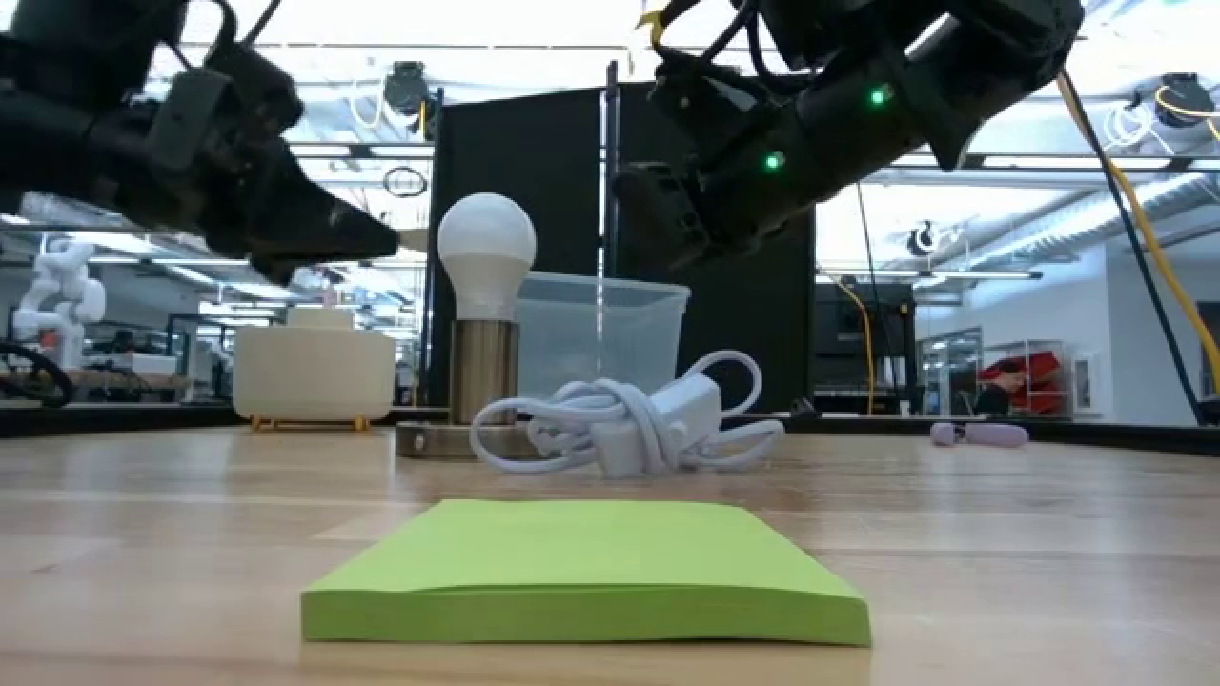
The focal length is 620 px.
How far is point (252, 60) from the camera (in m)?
0.348
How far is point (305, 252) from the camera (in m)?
0.372
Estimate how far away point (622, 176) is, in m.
0.309
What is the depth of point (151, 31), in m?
0.346
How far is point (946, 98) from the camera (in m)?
0.293
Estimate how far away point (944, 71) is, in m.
0.320
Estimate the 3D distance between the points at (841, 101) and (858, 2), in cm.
4.4
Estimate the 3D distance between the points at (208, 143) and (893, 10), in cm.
33.5
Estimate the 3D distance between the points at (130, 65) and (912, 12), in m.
0.413
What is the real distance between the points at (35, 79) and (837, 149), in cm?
42.7
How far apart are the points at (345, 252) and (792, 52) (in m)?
0.277
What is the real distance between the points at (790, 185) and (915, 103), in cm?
6.9
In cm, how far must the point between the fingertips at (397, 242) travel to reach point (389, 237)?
1.0
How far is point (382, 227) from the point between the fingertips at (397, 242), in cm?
1.5
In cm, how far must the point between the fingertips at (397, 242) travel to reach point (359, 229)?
2.4
